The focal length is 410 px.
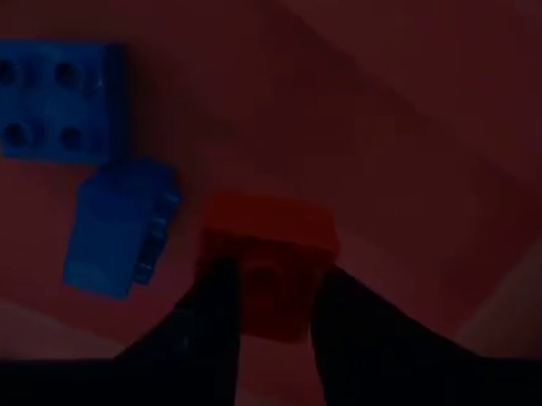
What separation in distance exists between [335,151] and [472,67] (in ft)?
0.151

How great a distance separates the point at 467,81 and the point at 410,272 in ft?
0.216

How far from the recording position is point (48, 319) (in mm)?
156

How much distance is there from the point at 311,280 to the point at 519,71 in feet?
0.295

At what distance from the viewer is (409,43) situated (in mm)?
121

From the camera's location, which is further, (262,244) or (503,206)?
(503,206)

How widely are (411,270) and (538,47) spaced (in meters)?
0.079

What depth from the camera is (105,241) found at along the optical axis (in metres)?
0.108

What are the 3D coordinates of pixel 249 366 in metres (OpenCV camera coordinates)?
(-0.009, 0.067, 0.168)

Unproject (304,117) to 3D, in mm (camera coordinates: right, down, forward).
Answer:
(10, -26, 128)

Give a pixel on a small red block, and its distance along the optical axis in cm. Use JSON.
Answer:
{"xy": [264, 246], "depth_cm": 9.6}

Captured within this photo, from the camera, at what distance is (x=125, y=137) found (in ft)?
0.399

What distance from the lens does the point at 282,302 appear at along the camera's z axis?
99 mm

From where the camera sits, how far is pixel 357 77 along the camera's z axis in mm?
124

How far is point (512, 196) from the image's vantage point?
14.0 cm

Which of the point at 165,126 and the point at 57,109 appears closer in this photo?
the point at 57,109

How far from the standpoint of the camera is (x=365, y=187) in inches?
5.37

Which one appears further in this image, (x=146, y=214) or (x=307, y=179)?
(x=307, y=179)
